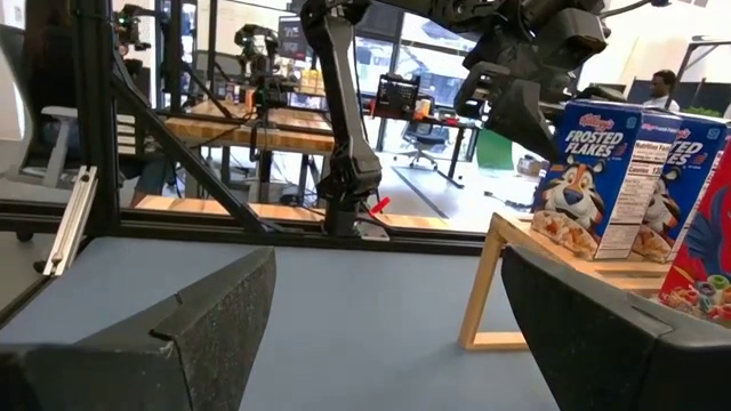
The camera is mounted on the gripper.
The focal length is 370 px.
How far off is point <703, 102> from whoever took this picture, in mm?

I'd say 3163 millimeters.

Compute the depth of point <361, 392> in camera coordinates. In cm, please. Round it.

The depth is 35 centimeters.

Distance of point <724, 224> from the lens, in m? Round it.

Around 0.22 meters.

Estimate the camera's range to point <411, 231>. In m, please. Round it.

Point <411, 231> sits about 0.69 meters away.

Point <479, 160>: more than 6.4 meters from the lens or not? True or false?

False

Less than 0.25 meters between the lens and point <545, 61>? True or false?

False

